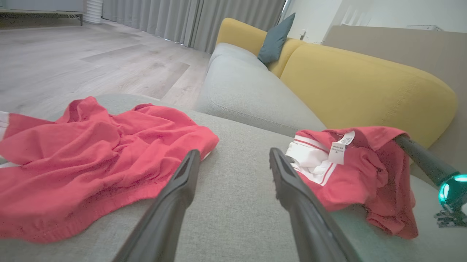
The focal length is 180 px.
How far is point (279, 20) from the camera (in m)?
3.166
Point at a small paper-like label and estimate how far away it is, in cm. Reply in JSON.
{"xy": [338, 147], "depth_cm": 29.3}
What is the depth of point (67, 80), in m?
1.035
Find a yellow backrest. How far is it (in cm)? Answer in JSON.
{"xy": [360, 90], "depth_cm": 71.1}
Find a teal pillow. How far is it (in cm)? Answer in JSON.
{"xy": [276, 36], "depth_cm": 173.5}
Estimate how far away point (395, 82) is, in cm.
59.6
